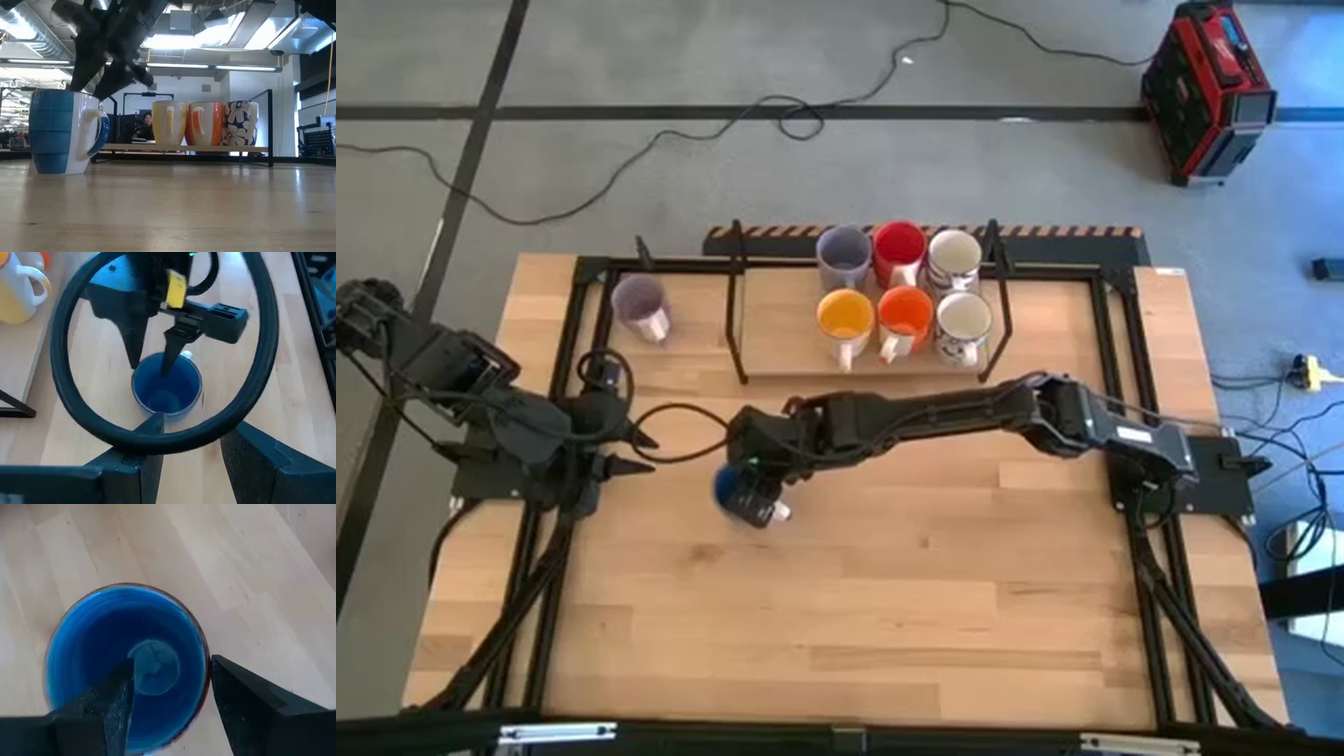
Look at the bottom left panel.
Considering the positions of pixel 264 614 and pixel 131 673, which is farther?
pixel 264 614

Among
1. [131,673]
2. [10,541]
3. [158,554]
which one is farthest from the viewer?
[10,541]

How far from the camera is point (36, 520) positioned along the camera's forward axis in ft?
0.84

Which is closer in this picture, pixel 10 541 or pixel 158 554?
pixel 158 554

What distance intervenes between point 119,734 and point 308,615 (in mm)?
198

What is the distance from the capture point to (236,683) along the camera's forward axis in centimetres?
8.1

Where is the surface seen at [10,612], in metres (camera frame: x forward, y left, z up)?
(0.238, 0.175, 0.019)

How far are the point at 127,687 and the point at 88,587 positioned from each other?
0.18 meters

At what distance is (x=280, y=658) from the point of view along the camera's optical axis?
205 mm

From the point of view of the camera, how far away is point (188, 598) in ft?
0.73

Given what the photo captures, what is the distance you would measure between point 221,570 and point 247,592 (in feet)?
0.11

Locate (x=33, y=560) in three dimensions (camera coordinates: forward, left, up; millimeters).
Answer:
(247, 154, 79)

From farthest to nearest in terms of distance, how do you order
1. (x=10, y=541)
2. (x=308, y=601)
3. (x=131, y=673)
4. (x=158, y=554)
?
(x=10, y=541)
(x=158, y=554)
(x=308, y=601)
(x=131, y=673)

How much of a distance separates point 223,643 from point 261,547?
3.91 inches

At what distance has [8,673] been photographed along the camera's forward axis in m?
0.23

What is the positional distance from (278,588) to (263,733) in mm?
180

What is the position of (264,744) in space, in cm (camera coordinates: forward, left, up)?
(6.6, -2.7, -3.2)

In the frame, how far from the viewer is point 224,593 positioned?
0.720 feet

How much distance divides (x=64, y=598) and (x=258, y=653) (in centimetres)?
19.9

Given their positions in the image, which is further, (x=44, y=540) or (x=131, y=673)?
(x=44, y=540)

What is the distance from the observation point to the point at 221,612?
0.22m

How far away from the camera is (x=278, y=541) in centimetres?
22.3

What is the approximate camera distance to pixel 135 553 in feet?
0.77
